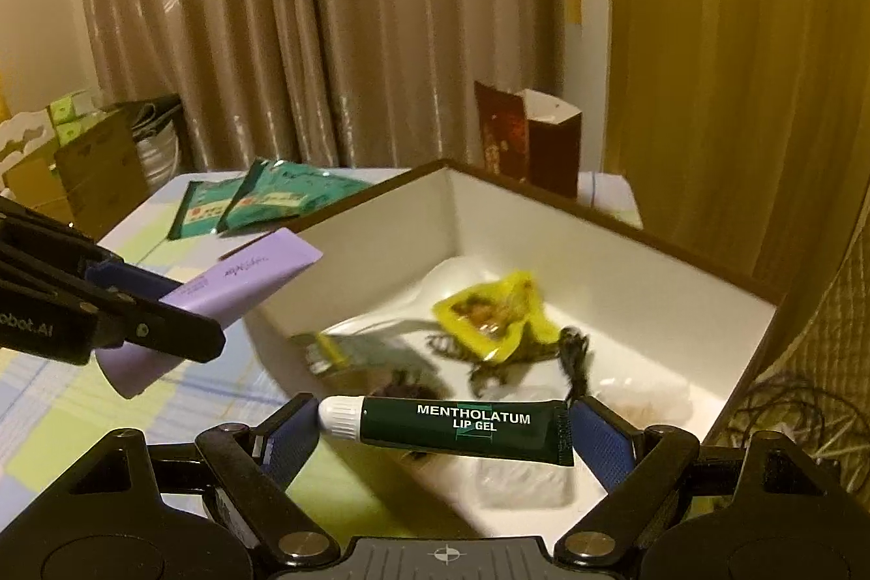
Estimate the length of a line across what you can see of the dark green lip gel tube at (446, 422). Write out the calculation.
Real size: about 1.6 cm
Edge pixels: (444, 452), (449, 399)
Size in the image = sqrt((449 - 444)^2 + (452 - 399)^2) = 53 px
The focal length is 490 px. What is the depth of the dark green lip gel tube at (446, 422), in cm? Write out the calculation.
Depth = focal length * real size / size in the image = 490 * 1.6 / 53 = 14.8 cm
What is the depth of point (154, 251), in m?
0.598
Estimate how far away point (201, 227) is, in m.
0.622
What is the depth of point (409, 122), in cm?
135.5
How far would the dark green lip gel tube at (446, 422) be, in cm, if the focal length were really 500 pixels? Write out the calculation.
Depth = focal length * real size / size in the image = 500 * 1.6 / 53 = 15.1 cm
